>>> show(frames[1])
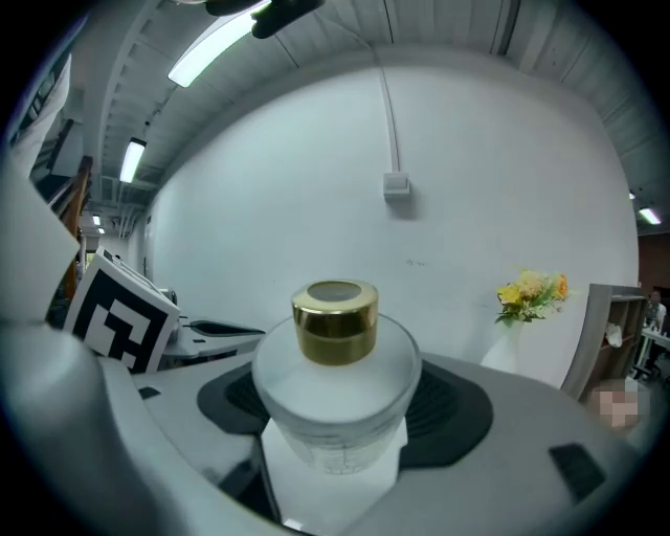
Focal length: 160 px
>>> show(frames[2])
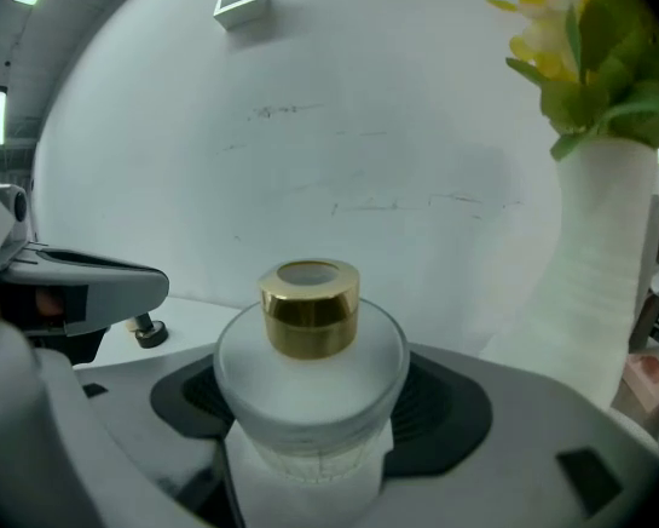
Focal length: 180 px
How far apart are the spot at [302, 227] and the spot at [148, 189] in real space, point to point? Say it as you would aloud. Thirty-five centimetres
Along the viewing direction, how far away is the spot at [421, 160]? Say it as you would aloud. Twenty-one centimetres
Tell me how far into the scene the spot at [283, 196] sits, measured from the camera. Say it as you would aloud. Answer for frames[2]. Twenty-four centimetres
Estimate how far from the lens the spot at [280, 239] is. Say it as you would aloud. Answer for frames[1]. Sixty-six centimetres
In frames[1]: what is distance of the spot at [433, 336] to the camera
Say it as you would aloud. Forty-seven centimetres
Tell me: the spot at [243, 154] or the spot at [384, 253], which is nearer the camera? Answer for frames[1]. The spot at [384, 253]
